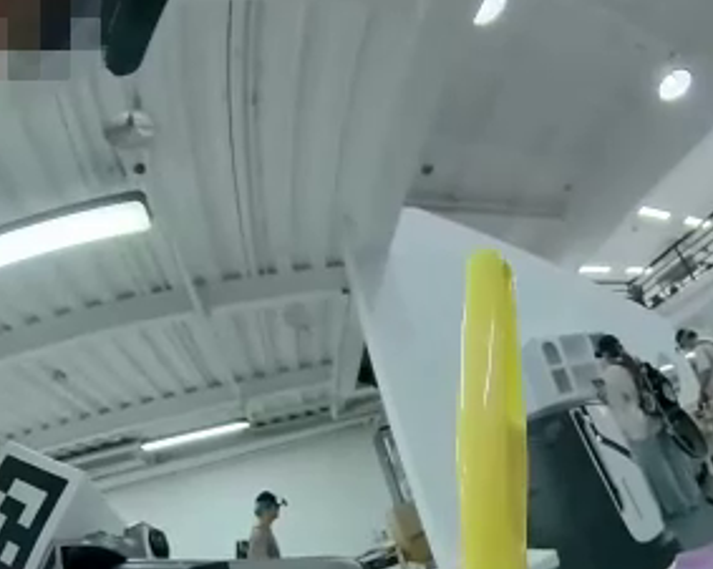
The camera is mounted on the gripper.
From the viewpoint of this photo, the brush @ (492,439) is 76 millimetres away.
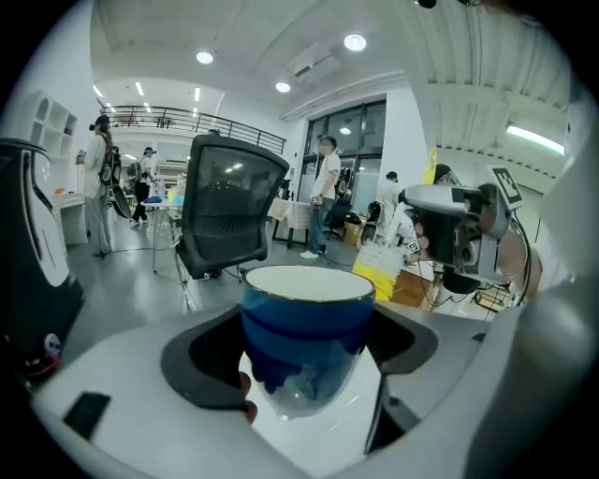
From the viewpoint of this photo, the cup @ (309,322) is 65 millimetres away.
